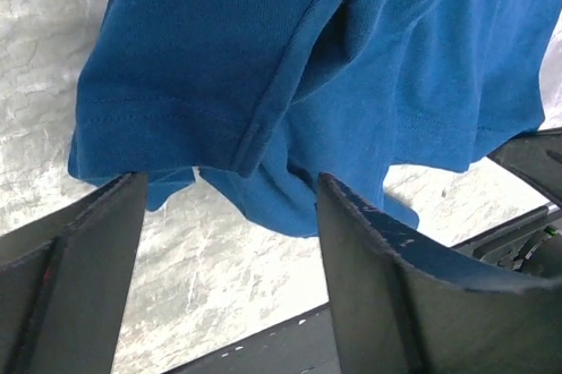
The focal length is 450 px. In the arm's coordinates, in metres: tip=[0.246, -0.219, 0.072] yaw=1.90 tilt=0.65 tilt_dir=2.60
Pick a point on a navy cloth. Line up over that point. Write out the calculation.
Navy cloth: pixel (341, 14)
Going straight down, the gripper lands at: (166, 112)
Error right in the picture ≈ 0.027 m
Error up in the picture ≈ 0.056 m
Picture right, in the arm's axes = (cos(yaw), sin(yaw)) = (cos(1.90), sin(1.90)) = (-0.323, 0.946)
Picture up, in the arm's axes = (-sin(yaw), cos(yaw)) = (-0.946, -0.323)
Move = error right * picture right + error up * picture up = 0.027 * (-0.323, 0.946) + 0.056 * (-0.946, -0.323) = (-0.062, 0.007) m
Goal = tip + move = (0.246, -0.219) + (-0.062, 0.007) = (0.184, -0.212) m
Distance to move = sqrt((-0.062)^2 + 0.007^2) = 0.062 m
Lined up before the move (within 0.02 m)? 0.062 >= 0.02, so no
